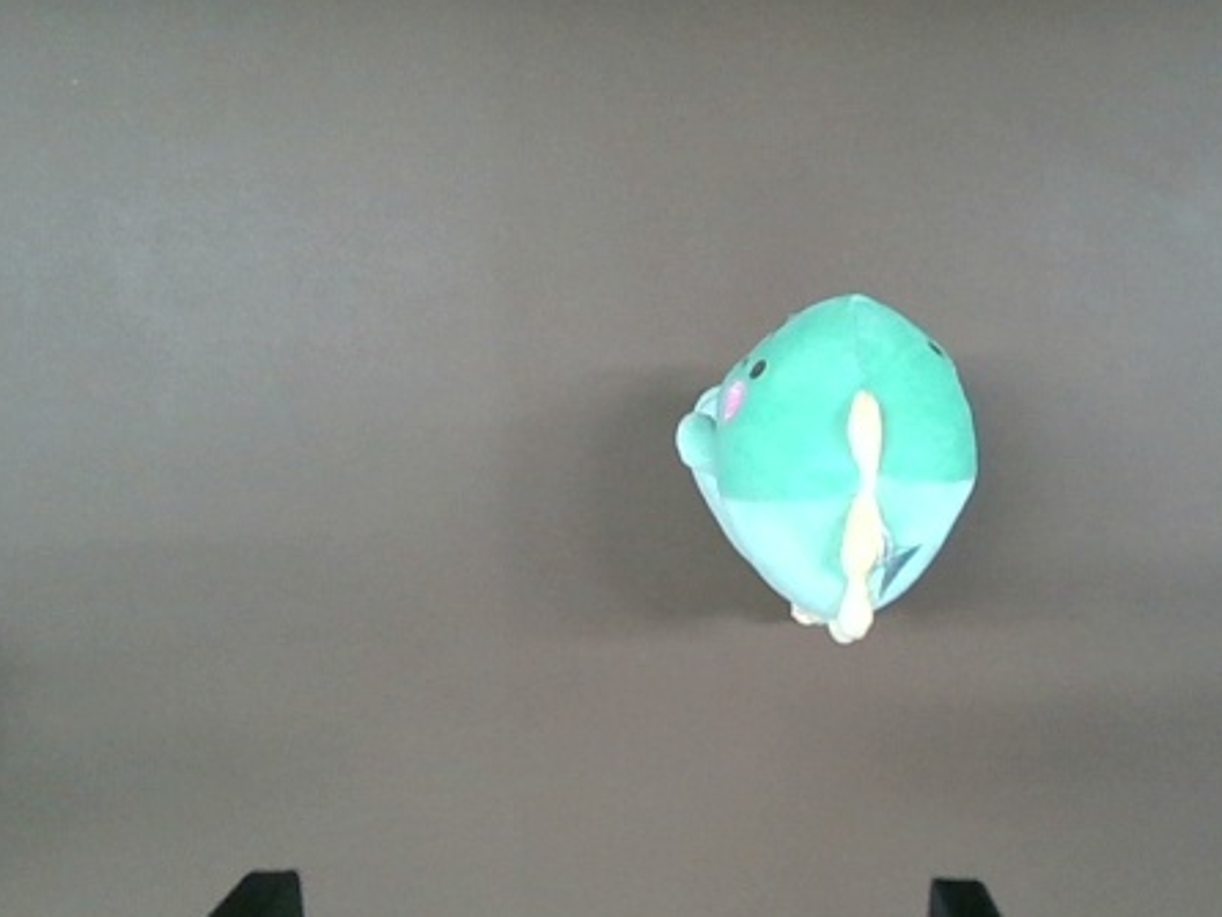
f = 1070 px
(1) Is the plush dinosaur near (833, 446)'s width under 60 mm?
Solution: no
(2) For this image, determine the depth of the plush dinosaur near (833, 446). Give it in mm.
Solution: about 388 mm
